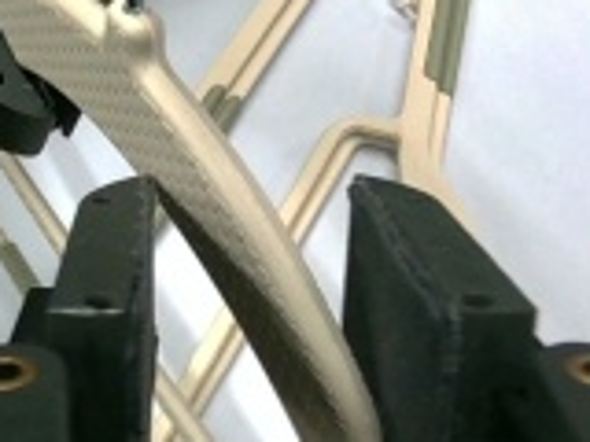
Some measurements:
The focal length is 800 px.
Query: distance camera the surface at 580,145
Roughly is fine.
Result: Estimated at 0.28 m.
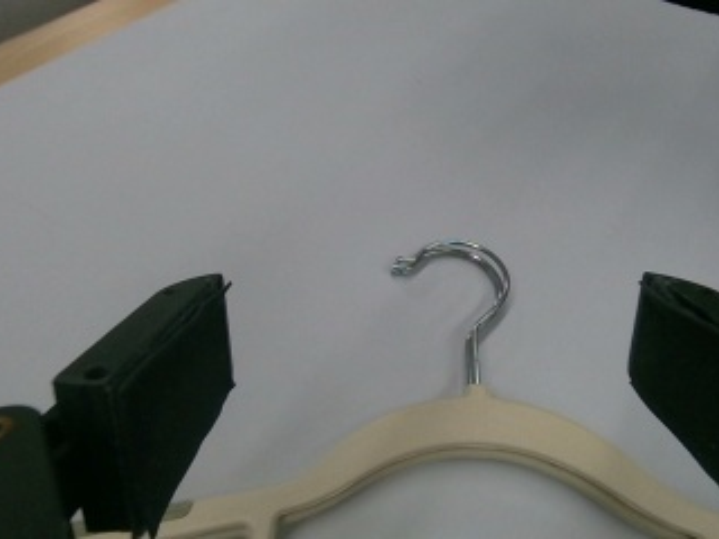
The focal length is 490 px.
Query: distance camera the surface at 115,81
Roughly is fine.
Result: Estimated at 0.34 m.
